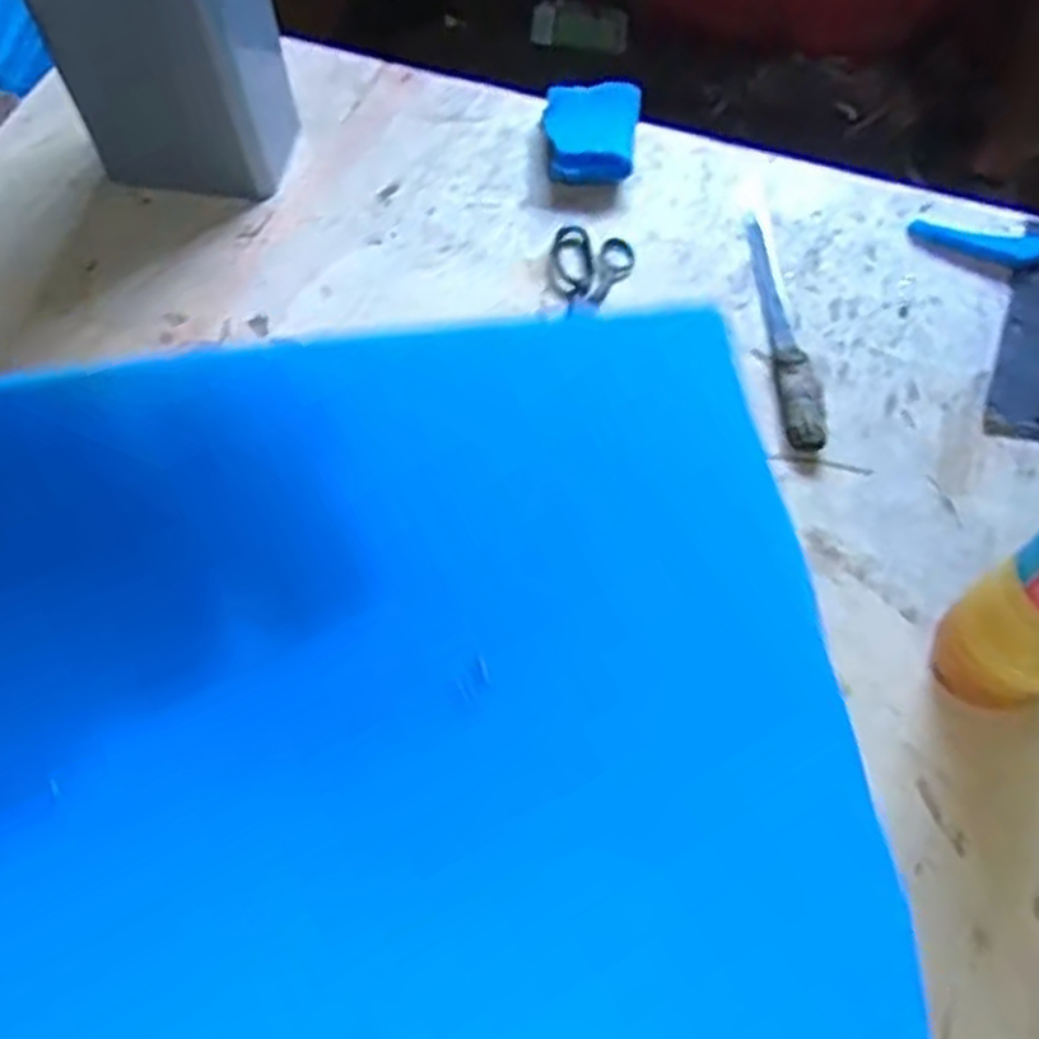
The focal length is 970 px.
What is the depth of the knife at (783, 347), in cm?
75.7
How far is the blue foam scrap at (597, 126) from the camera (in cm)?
84.4
